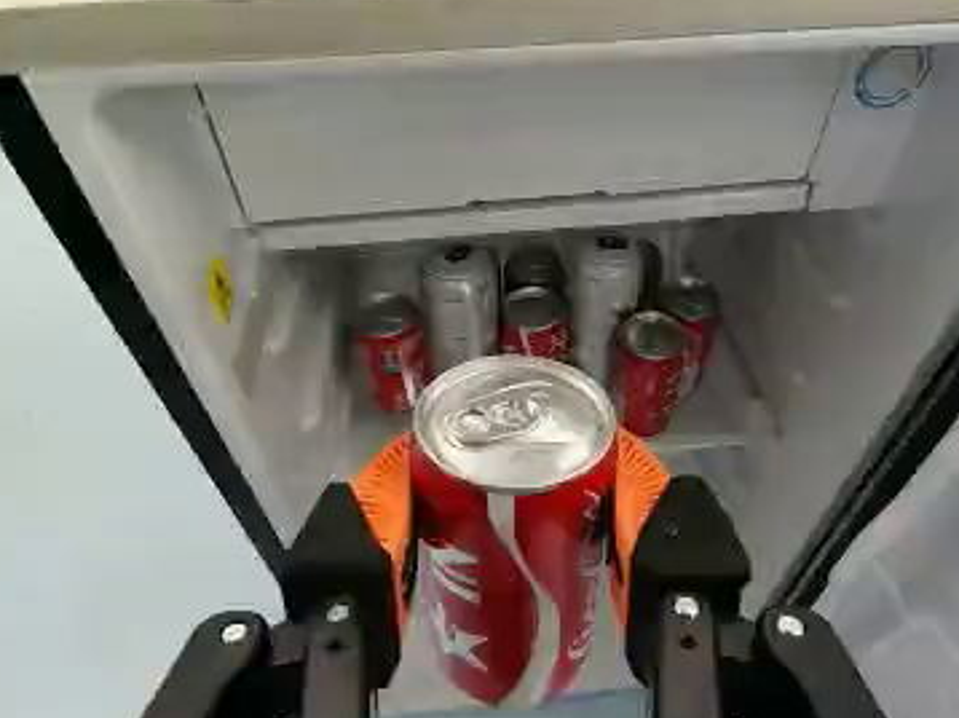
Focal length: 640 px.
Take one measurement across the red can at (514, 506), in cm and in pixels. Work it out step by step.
Physical size ~ 11.3 cm
Edge pixels: (514, 357), (514, 703)
Size in the image = 703 - 357 = 346 px
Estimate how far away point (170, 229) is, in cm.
28.3
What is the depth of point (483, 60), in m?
0.23
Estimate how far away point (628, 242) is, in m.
0.51
